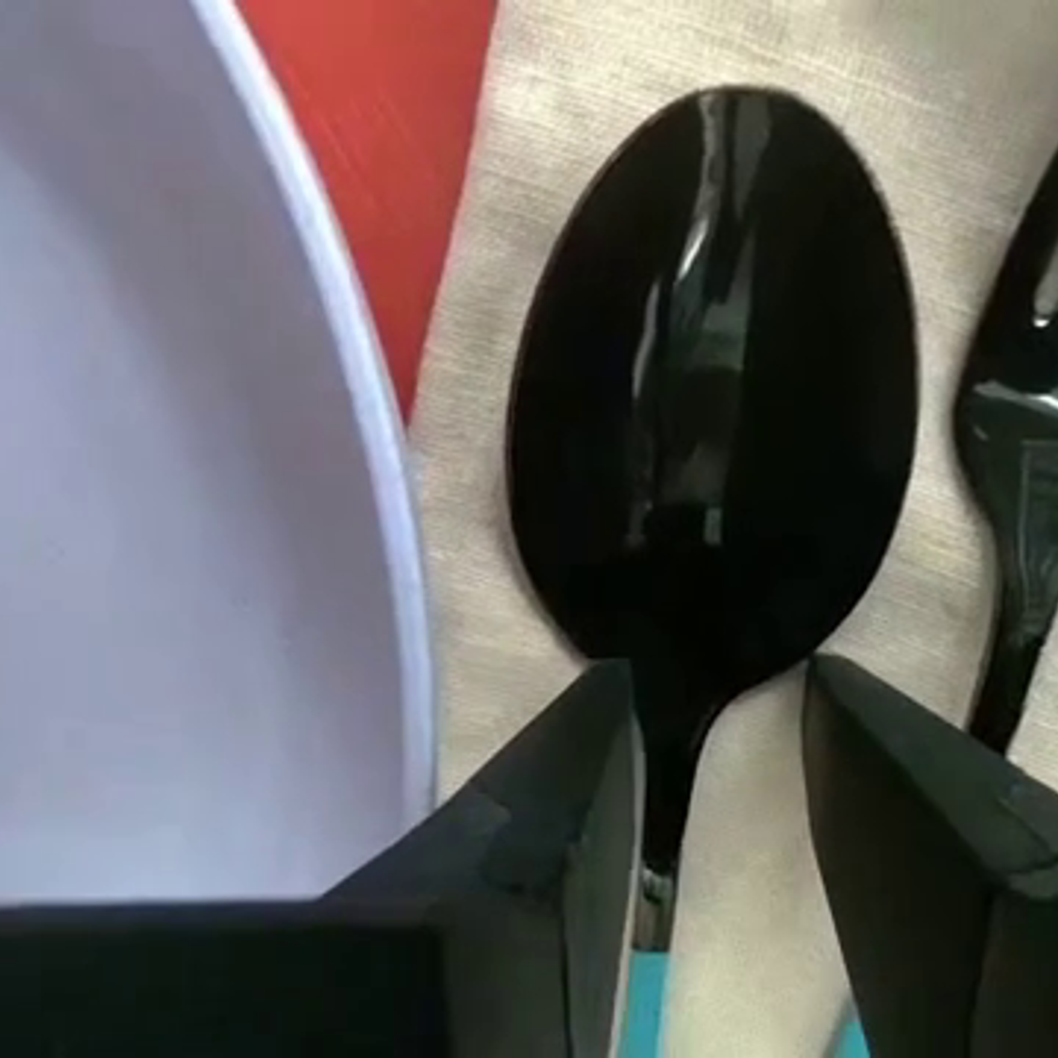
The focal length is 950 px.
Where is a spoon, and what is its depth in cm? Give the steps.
Location: (712, 415)
Edge pixels: (524, 570), (874, 570)
Size in pixels = 874 − 524 = 350 px
Real size ≈ 3.9 cm
Depth = focal length × real size ÷ size in pixels = 950 × 3.9 ÷ 350 = 10.6 cm
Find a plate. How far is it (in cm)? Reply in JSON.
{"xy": [33, 409], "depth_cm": 12.0}
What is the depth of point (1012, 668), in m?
0.109
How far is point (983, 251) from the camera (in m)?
0.102
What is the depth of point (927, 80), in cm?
9.9
